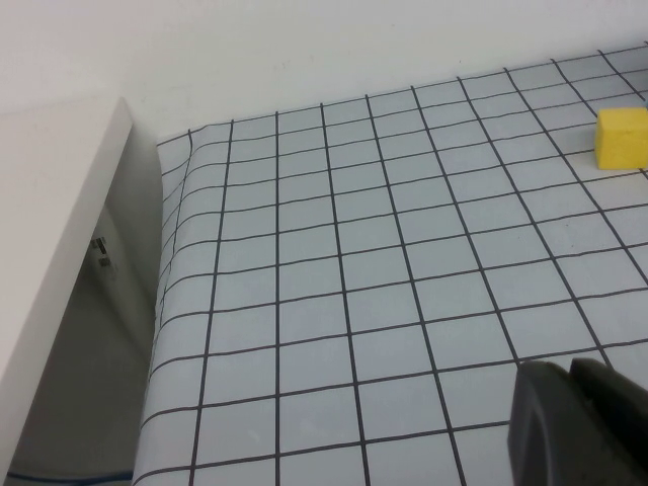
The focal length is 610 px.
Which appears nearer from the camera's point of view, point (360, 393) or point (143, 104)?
point (360, 393)

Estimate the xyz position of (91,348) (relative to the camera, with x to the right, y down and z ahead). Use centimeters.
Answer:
(-29.2, 12.6, 77.4)

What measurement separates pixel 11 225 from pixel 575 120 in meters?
0.516

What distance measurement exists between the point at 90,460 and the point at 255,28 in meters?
0.558

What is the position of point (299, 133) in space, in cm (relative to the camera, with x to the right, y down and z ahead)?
(-2.9, -12.2, 65.7)

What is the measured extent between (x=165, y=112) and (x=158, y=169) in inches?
2.67

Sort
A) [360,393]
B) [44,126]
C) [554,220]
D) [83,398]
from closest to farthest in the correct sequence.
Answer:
[360,393] < [554,220] < [44,126] < [83,398]

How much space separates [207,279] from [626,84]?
0.458 m

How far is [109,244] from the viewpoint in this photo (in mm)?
690

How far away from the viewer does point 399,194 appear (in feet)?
1.793

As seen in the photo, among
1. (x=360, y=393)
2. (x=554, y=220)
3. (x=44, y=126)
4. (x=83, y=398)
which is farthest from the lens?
(x=83, y=398)

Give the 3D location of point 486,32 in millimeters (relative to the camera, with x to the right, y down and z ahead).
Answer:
(170, -228, 660)

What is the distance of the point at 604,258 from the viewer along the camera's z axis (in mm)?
446

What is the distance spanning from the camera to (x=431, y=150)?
0.593 m

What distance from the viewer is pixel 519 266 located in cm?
45.4

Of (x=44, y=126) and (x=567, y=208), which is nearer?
(x=567, y=208)

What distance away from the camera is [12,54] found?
64.1 cm

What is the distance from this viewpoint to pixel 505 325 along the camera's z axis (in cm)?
41.4

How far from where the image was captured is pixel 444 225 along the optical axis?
505 millimetres

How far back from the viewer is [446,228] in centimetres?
50.1

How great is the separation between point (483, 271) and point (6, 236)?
0.385 metres

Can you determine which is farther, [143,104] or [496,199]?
[143,104]

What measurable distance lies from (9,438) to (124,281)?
361 millimetres
